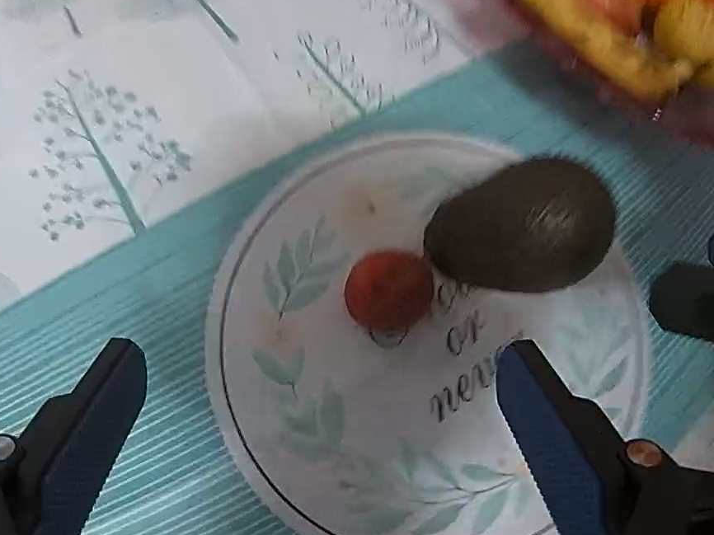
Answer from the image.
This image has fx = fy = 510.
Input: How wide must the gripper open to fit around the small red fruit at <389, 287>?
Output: 35 millimeters
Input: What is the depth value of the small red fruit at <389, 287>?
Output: 188 millimeters
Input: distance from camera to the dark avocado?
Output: 178 millimeters
